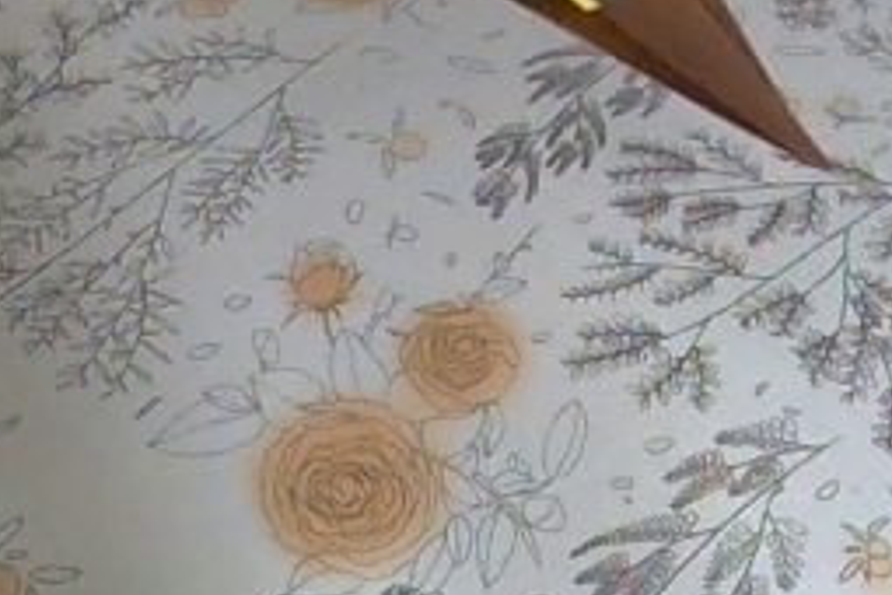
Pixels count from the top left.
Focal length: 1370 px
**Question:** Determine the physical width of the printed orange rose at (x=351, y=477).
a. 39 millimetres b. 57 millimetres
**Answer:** a

